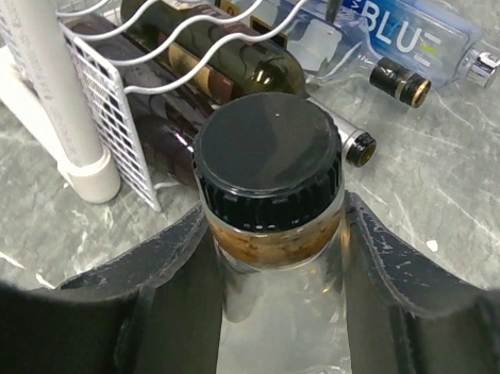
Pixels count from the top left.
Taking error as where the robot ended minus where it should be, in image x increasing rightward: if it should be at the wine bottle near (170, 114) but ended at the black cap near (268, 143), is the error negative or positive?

Positive.

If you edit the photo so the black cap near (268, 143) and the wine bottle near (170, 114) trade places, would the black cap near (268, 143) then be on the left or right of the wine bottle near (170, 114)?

Left.

